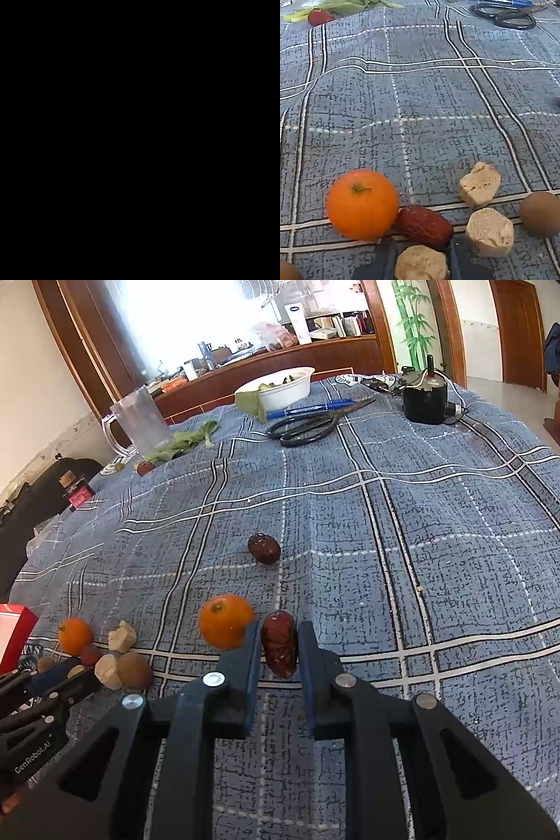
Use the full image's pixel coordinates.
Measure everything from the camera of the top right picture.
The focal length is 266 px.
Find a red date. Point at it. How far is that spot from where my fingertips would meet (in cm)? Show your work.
Where the fingertips would meet: pixel (422, 245), depth ~ 13.1 cm
Red date: pixel (425, 227), depth ~ 12.1 cm
Ahead = object depth - fingertip depth = 12.1 - 13.1 = -1.0 cm
Right of the fingertips ~ 0.1 cm
Down from the fingertips ~ -1.1 cm
Total distance = sqrt(ahead**2 + right**2 + down**2) = sqrt((-1.0)**2 + 0.1**2 + (-1.1)**2) = 1.5 cm
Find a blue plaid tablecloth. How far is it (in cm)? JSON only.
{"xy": [425, 92], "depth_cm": 20.0}
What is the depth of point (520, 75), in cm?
22.1
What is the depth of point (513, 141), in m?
0.169
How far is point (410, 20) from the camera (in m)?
0.266
